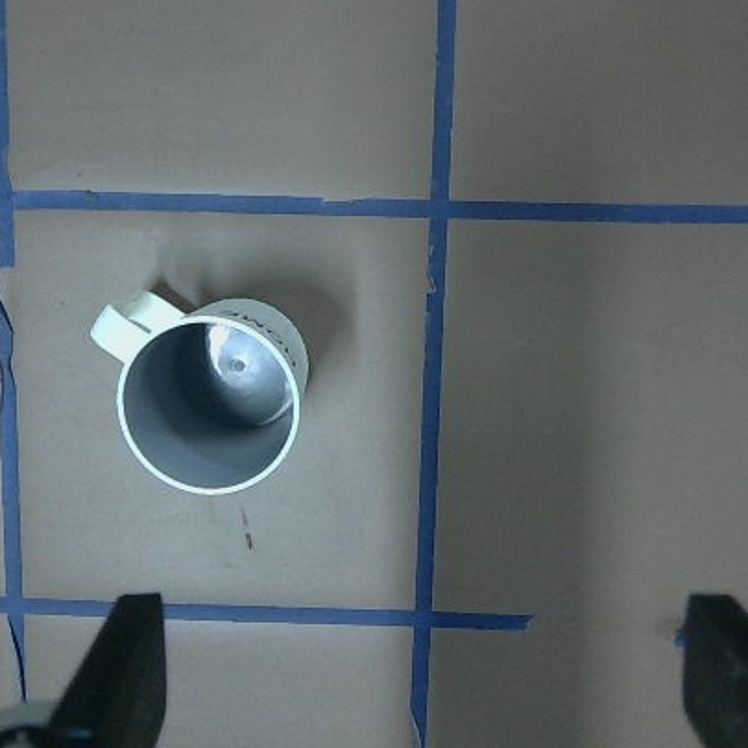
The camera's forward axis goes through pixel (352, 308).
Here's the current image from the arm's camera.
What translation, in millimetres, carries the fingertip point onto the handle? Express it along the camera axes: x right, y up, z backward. (-118, 50, -242)
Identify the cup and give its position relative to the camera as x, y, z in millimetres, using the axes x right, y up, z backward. (-79, -40, -488)
